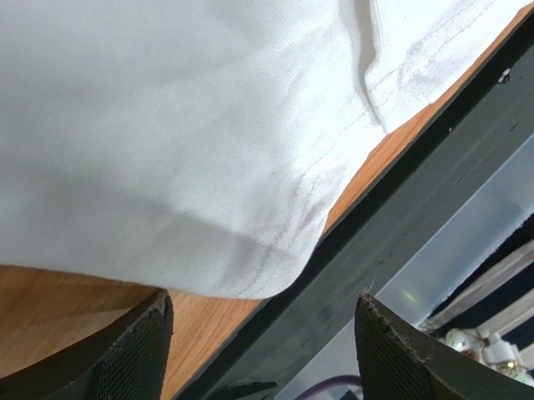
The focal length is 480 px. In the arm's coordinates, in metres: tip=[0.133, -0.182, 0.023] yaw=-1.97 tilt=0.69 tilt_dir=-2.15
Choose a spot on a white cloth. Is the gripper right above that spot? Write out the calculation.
White cloth: pixel (110, 124)
Where the gripper would land: (227, 264)
Error right in the image ~ -0.021 m
Error up in the image ~ 0.073 m
Image right, in the arm's axes = (cos(yaw), sin(yaw)) = (cos(-1.97), sin(-1.97)) = (-0.389, -0.921)
Image up, in the arm's axes = (-sin(yaw), cos(yaw)) = (0.921, -0.389)
Move = error right * image right + error up * image up = -0.021 * (-0.389, -0.921) + 0.073 * (0.921, -0.389) = (0.075, -0.009) m
New position = tip + move = (0.133, -0.182) + (0.075, -0.009) = (0.208, -0.191) m
Length of the move = sqrt(0.075**2 + (-0.009)**2) = 0.076 m
Lined up (within 0.02 m)? 0.076 >= 0.02, so no
